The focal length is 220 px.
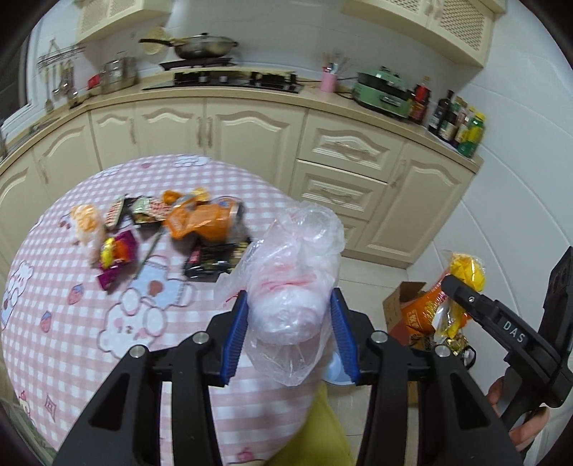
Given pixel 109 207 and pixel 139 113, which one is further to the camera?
pixel 139 113

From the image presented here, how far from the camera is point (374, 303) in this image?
1073mm

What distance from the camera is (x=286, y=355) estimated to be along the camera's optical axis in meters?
0.116

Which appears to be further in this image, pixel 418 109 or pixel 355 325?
pixel 418 109

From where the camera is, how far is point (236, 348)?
8.2cm

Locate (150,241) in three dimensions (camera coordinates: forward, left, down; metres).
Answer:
(0.250, 0.182, 0.002)

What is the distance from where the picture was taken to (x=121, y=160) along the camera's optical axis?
3.003ft

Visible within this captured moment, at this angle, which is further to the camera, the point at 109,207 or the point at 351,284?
the point at 351,284

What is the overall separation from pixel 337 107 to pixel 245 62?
777mm

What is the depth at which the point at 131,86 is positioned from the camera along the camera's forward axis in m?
0.928

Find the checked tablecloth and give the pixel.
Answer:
(86, 323)

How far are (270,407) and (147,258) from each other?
0.704ft

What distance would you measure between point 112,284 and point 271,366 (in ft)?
0.709

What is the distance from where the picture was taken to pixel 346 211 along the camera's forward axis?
1011 millimetres

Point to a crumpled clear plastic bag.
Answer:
(294, 272)

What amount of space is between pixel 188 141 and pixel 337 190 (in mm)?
701

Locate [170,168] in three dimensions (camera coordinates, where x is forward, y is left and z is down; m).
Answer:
(0.372, 0.232, -0.139)

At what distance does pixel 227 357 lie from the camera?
0.069m

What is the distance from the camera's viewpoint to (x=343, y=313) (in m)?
0.092
